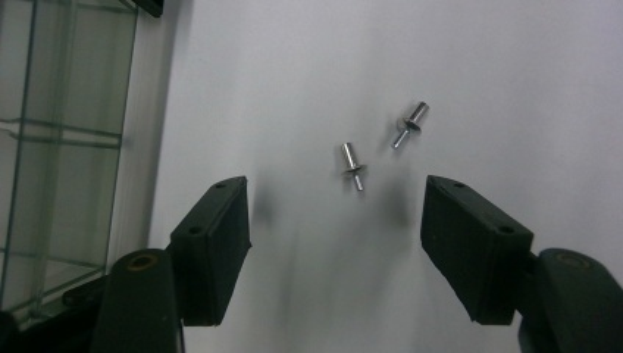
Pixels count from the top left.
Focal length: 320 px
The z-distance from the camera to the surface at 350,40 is 0.11 metres.
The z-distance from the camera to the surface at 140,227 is 0.12 metres.
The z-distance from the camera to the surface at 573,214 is 0.11 metres.
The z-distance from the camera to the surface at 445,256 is 0.08 metres.
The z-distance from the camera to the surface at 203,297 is 0.07 metres.
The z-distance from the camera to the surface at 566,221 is 0.11 metres.
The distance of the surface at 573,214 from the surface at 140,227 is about 0.16 metres.
